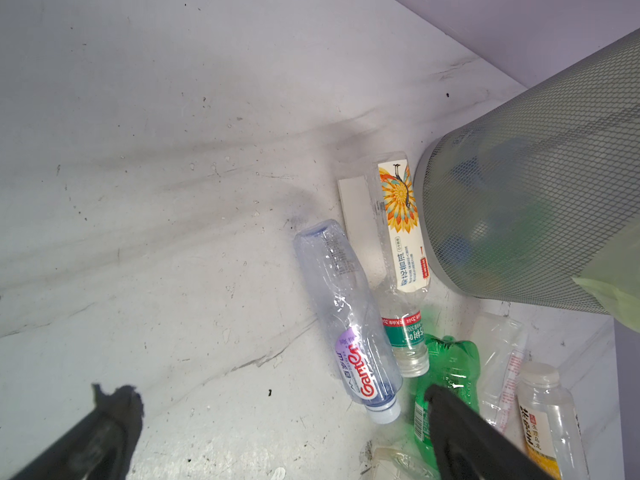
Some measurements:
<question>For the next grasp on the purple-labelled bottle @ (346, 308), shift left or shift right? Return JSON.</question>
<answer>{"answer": "right"}</answer>
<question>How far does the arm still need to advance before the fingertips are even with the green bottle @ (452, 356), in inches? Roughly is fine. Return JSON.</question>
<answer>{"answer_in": 6}</answer>
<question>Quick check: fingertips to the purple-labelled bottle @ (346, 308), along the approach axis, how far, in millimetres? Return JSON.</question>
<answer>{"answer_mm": 137}</answer>
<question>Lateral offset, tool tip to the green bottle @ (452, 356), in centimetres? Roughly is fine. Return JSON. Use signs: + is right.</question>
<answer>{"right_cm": 17}</answer>
